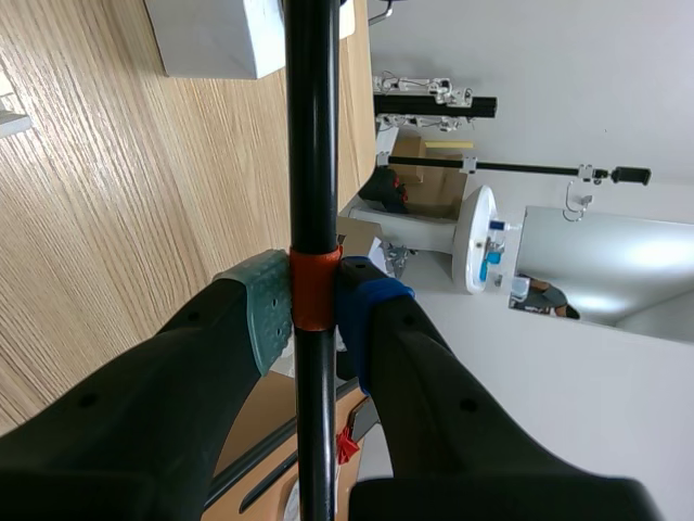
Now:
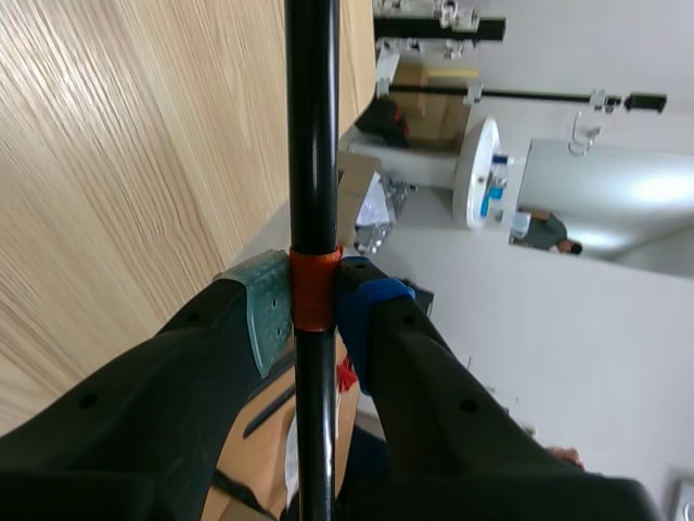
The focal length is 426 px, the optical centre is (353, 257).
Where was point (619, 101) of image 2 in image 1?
[606, 174]
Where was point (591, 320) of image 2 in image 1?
[596, 387]
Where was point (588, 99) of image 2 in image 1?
[576, 172]
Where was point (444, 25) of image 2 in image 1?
[439, 102]
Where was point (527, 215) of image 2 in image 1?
[526, 280]
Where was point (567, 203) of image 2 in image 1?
[566, 267]
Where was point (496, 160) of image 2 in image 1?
[493, 225]
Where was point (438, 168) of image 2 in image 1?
[437, 234]
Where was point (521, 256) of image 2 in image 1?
[521, 320]
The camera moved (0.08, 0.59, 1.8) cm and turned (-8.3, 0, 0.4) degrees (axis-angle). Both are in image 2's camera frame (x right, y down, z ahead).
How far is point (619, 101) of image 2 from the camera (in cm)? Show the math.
Match in image 1: (606, 174)
Lens distortion: small
With the camera's turn undone = (606, 174) rotated by (8.3, 0, -0.4) degrees = (615, 106)
Shift in y = 106 − 101 = 5 px, too small to triangulate
Depth by eye ≈ 97.4 cm
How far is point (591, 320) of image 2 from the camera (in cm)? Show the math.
Match in image 1: (596, 387)
Lens distortion: small
With the camera's turn undone = (596, 387) rotated by (8.3, 0, -0.4) degrees = (589, 320)
Shift in x = 589 − 591 = -2 px, too small to triangulate
Depth by eye ≈ 212.6 cm
